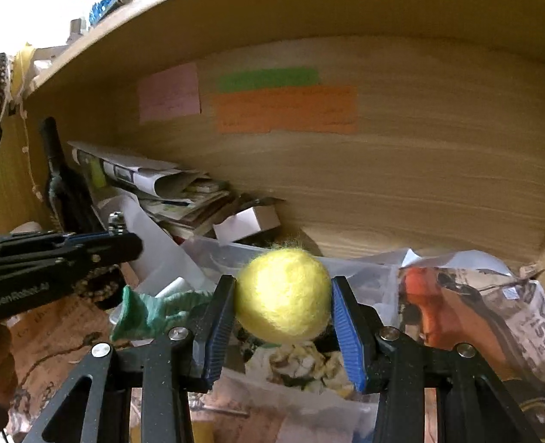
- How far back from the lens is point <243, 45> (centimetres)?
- It's about 30.4 cm away.
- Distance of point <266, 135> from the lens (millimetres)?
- About 364 mm.
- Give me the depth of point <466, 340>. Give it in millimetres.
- It's about 227 mm away.
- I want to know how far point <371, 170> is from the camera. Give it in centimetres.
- About 32.7 cm.
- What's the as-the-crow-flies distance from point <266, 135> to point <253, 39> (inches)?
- Close to 5.5 in.
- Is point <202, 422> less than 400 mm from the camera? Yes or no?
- yes
